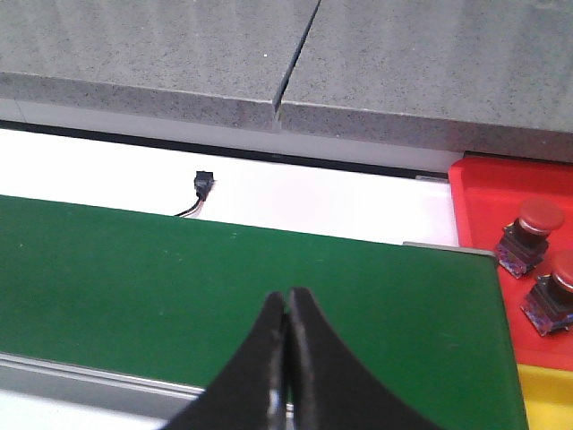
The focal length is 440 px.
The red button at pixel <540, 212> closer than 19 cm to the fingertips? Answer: Nope
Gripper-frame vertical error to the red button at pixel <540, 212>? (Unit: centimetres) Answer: Down: 7.5 cm
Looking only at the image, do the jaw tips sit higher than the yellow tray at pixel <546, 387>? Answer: Yep
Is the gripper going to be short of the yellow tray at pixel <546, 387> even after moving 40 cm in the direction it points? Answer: Nope
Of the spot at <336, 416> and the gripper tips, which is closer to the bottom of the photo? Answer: The spot at <336, 416>
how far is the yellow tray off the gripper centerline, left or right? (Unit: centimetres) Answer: Right: 20.0 cm
